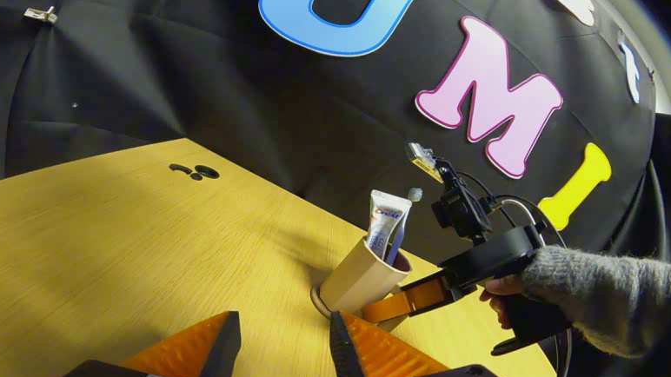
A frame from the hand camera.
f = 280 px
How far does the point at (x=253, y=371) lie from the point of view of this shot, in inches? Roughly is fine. The point at (x=253, y=371) lies at roughly 7 in from the camera.
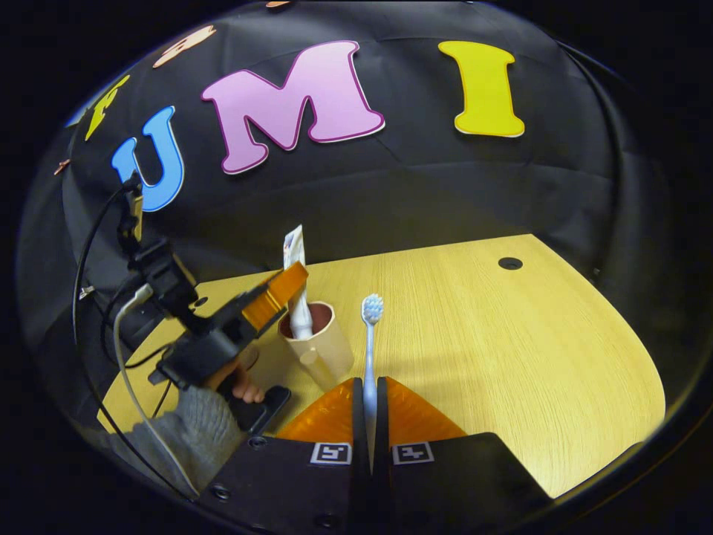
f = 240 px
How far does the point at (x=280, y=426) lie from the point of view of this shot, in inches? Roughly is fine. The point at (x=280, y=426) lies at roughly 9 in from the camera.
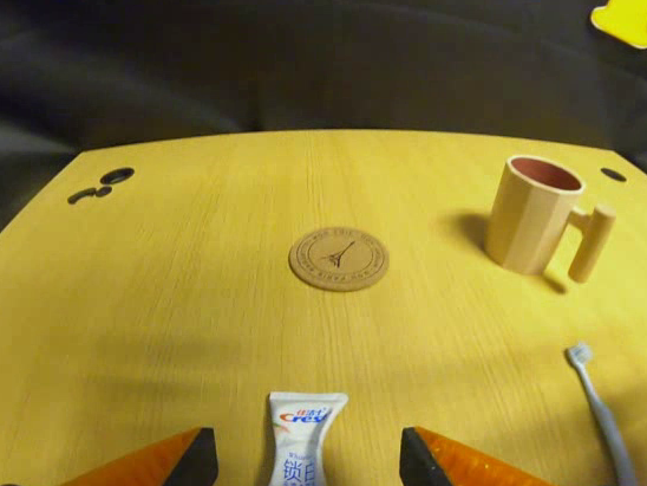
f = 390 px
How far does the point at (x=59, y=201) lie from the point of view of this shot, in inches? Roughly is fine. The point at (x=59, y=201) lies at roughly 17 in from the camera.
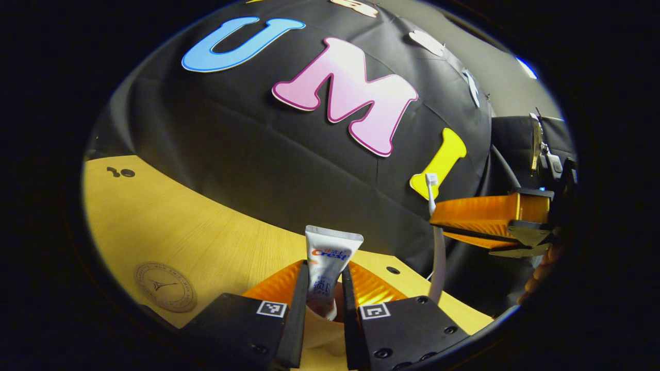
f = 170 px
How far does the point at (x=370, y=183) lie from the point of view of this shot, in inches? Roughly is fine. The point at (x=370, y=183) lies at roughly 18 in from the camera.
